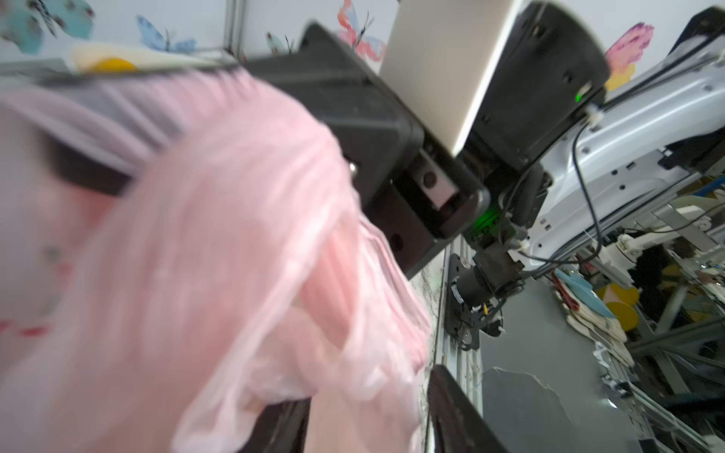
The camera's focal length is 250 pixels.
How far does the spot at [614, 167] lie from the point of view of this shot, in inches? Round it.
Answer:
8 inches.
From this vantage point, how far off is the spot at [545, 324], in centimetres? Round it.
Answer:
62 centimetres.
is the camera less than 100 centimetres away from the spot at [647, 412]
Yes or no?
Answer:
Yes.
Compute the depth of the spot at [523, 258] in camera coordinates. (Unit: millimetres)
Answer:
351 millimetres.
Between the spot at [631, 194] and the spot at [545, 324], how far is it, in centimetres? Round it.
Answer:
45 centimetres.
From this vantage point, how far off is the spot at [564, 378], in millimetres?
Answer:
529 millimetres.
